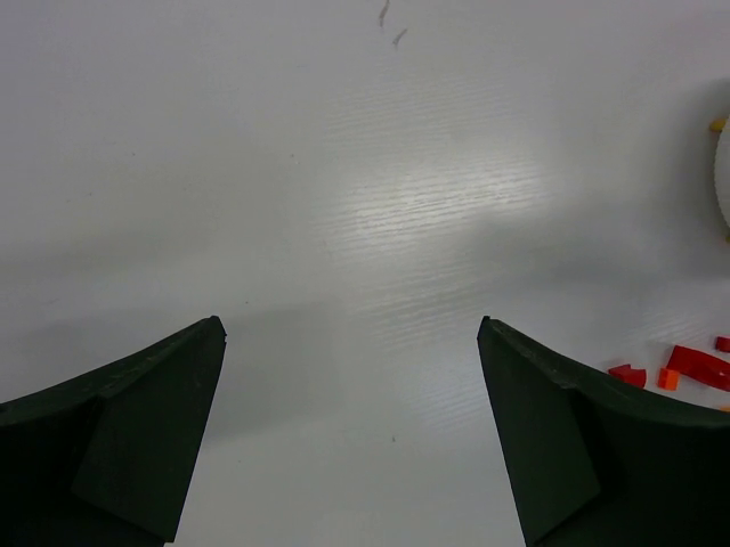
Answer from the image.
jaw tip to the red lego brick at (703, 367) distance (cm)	32
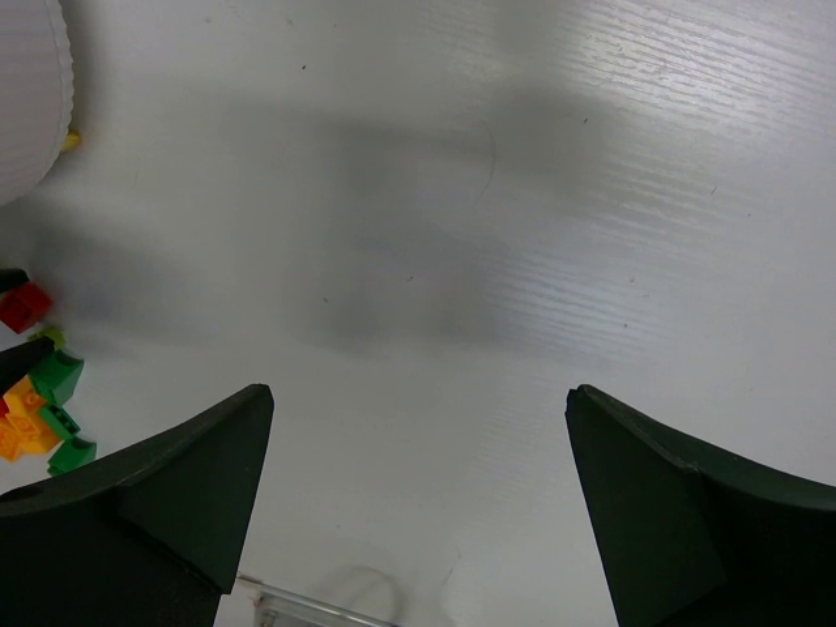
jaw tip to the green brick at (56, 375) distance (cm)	23
